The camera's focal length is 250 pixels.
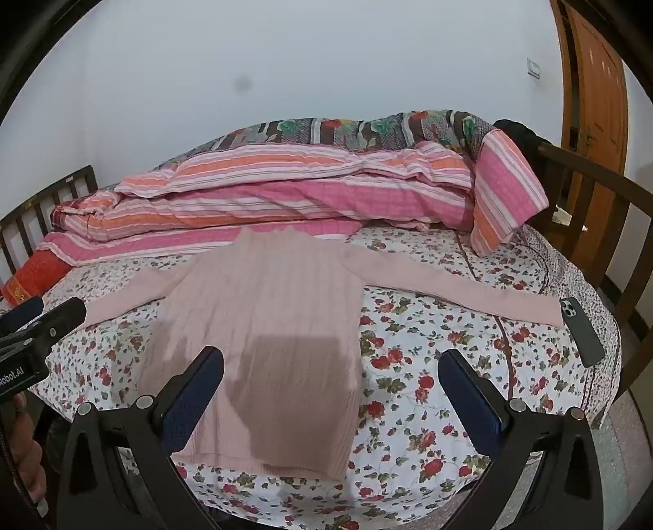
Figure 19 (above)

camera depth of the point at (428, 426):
23.8 cm
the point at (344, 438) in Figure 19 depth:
23.2 cm
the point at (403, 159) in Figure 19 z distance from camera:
58.4 cm
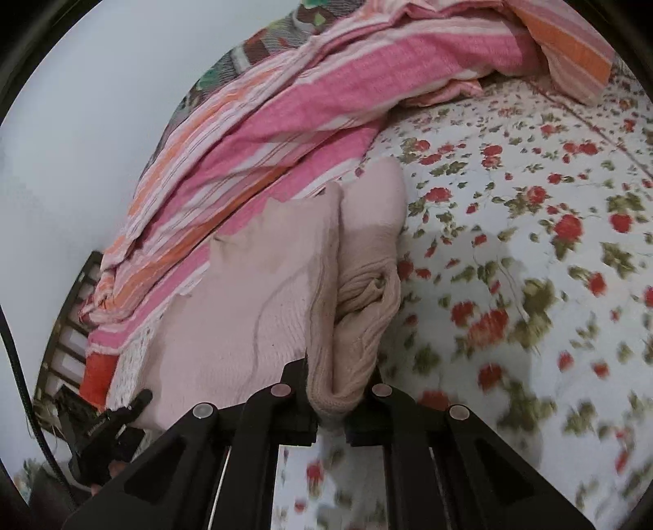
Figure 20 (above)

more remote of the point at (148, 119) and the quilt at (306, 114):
the point at (148, 119)
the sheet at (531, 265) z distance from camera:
10.1 cm
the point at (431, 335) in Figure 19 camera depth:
32.0 cm
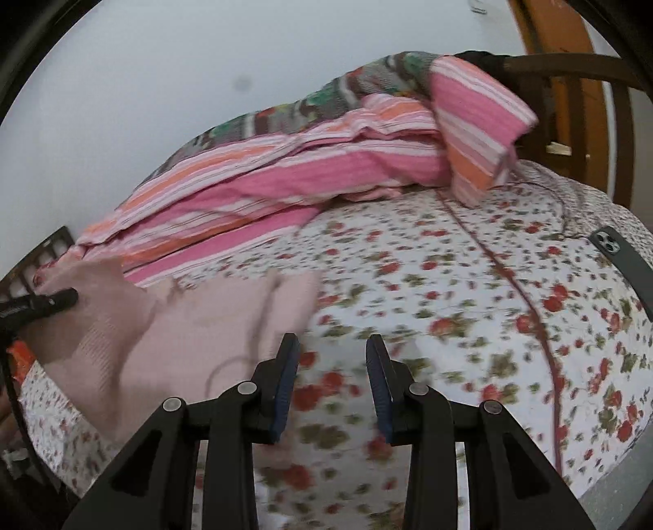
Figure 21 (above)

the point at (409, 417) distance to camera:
7.0 cm
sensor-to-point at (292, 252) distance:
39.8 cm
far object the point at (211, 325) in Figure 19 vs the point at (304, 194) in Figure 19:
the point at (304, 194) in Figure 19
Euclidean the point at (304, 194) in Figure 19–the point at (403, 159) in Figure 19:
27.3 cm
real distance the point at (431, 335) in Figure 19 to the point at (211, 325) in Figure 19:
31.9 cm
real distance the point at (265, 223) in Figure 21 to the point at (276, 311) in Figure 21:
30.3 cm
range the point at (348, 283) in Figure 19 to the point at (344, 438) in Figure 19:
25.8 cm
